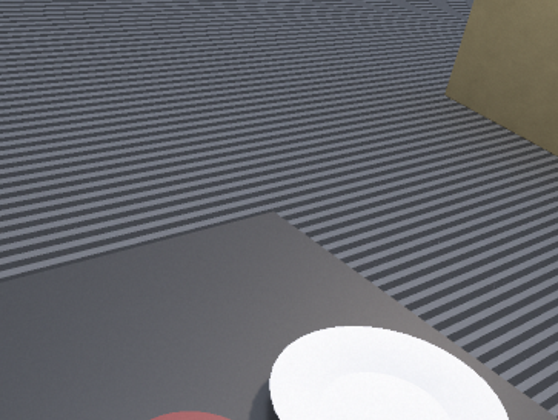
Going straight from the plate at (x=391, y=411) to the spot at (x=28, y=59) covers 2.2 metres.
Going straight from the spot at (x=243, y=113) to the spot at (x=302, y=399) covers 2.1 metres.
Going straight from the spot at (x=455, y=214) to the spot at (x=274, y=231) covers 1.6 metres.
